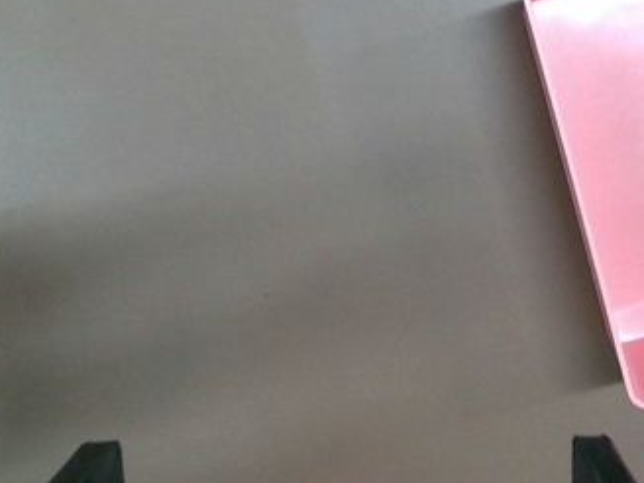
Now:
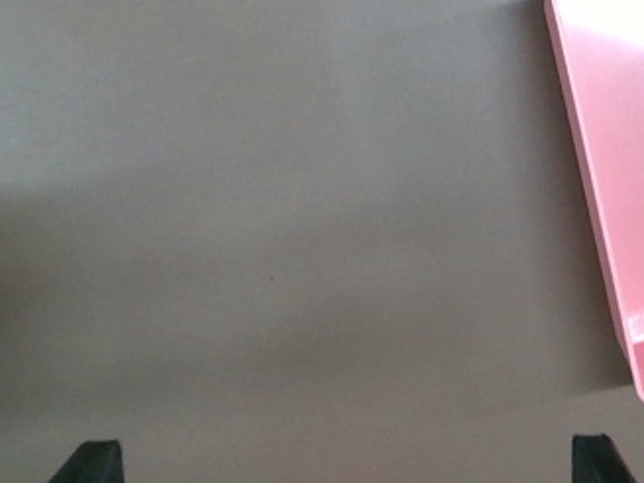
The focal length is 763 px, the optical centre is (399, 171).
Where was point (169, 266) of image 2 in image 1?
[163, 287]
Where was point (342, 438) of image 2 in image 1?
[343, 447]
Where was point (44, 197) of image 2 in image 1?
[34, 225]
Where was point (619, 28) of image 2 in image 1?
[599, 31]
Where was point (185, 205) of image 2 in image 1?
[175, 226]
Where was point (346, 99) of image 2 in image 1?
[329, 114]
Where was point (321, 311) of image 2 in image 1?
[315, 324]
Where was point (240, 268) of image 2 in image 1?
[233, 286]
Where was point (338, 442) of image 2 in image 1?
[340, 451]
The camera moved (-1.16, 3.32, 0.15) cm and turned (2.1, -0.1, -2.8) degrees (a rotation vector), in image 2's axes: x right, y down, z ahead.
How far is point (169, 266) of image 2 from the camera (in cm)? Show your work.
In image 1: (163, 287)
Lens distortion: small
Without the rotation = (163, 287) rotated by (-2.1, 0.1, 2.8) degrees = (157, 304)
Shift in y = 304 − 266 = 38 px
Pixels from centre = 304 − 171 = 133 px
Depth = (focal length × move down − pixels from centre × move ahead) / shift = (763 × 3.32 − 133 × 0.15) / 38 = (2533.16 − 19.95) / 38 = 2513.21 / 38 = 66.1 cm
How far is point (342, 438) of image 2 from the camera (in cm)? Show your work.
In image 1: (343, 447)
Lens distortion: small
Without the rotation = (343, 447) rotated by (-2.1, 0.1, 2.8) degrees = (329, 476)
Shift in y = 476 − 438 = 38 px
Pixels from centre = 476 − 171 = 305 px
Depth = (focal length × move down − pixels from centre × move ahead) / shift = (763 × 3.32 − 305 × 0.15) / 38 = (2533.16 − 45.75) / 38 = 2487.41 / 38 = 65.5 cm
